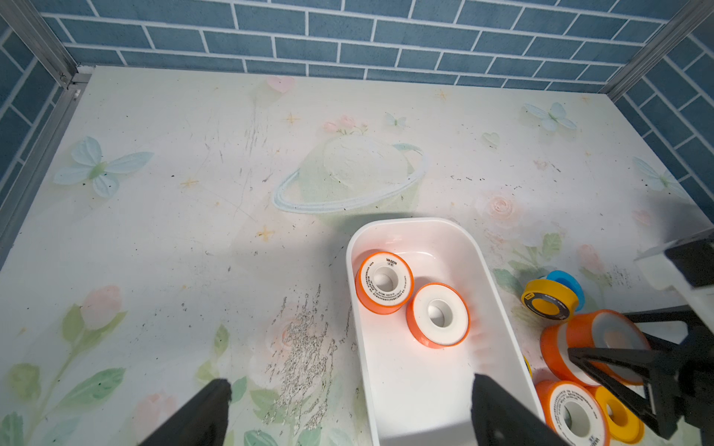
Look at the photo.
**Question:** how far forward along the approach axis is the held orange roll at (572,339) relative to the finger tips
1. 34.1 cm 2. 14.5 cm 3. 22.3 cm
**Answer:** 2

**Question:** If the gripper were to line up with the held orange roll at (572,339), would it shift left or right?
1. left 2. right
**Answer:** 2

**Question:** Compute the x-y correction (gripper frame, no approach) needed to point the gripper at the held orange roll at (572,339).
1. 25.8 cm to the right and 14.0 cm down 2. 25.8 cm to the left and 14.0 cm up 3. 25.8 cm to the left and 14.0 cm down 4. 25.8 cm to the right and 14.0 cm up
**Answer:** 1

